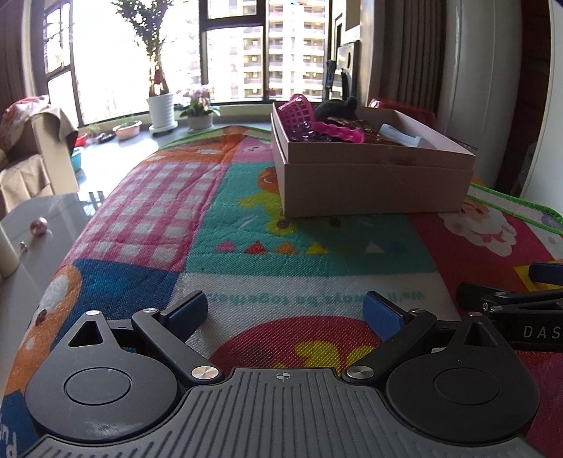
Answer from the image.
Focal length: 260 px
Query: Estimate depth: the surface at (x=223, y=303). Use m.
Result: 0.155 m
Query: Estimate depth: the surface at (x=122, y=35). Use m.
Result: 1.989 m
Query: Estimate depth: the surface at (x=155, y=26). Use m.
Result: 1.829 m
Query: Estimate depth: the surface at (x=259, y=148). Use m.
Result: 0.374 m
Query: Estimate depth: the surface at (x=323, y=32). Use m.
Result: 2.181 m
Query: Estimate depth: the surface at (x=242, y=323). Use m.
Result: 0.143 m
